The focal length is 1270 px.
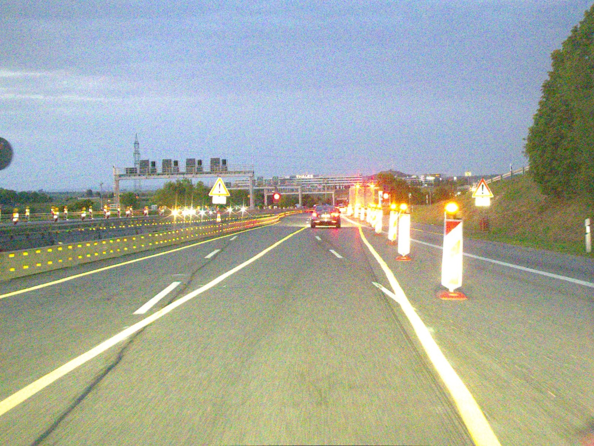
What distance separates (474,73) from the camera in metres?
20.3

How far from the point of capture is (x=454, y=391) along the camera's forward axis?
10.2 m

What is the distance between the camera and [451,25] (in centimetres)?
2023

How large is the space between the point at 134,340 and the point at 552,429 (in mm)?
6545

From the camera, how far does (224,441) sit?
818 cm

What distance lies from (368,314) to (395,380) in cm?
631

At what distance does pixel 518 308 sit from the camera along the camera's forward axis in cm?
1830

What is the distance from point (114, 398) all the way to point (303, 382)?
1.70 meters

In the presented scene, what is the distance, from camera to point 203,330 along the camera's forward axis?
15.0m

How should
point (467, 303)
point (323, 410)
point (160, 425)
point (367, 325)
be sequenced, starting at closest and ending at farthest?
1. point (160, 425)
2. point (323, 410)
3. point (367, 325)
4. point (467, 303)

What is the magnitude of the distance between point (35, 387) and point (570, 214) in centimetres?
5319

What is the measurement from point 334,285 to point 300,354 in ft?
33.7

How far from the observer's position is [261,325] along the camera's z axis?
1561 centimetres

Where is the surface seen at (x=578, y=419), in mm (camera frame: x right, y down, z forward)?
(1979, 1372, 8918)

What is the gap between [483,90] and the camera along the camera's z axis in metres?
20.0

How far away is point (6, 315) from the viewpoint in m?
16.9

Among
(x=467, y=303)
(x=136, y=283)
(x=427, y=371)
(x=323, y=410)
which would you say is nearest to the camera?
(x=323, y=410)

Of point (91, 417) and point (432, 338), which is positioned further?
point (432, 338)

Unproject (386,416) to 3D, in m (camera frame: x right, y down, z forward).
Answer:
(0.64, 1.36, 9.04)

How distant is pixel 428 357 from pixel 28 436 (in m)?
5.19

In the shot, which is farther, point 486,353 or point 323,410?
point 486,353

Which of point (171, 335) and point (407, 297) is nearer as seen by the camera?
point (171, 335)

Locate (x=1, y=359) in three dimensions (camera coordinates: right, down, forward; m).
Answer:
(-2.81, 1.30, 12.18)
